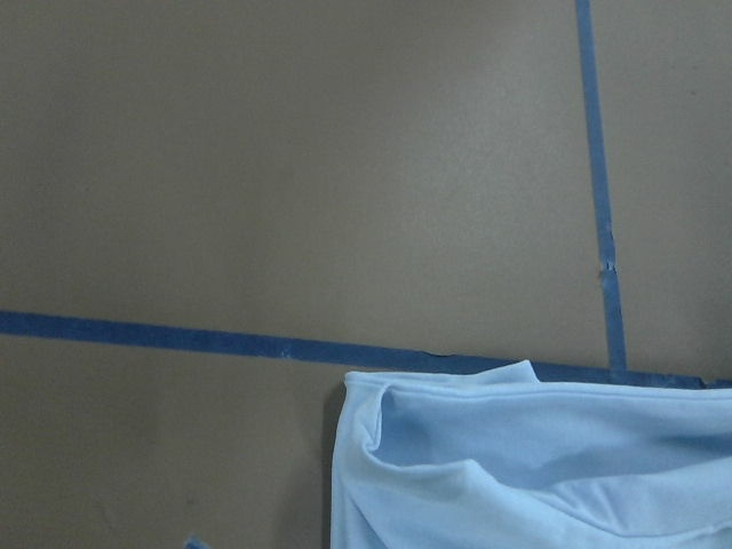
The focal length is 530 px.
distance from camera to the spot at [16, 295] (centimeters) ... 22.6
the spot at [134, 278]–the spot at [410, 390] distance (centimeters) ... 13.2
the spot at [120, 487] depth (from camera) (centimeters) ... 21.3
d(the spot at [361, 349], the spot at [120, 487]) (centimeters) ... 11.4
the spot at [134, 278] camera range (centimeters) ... 23.7
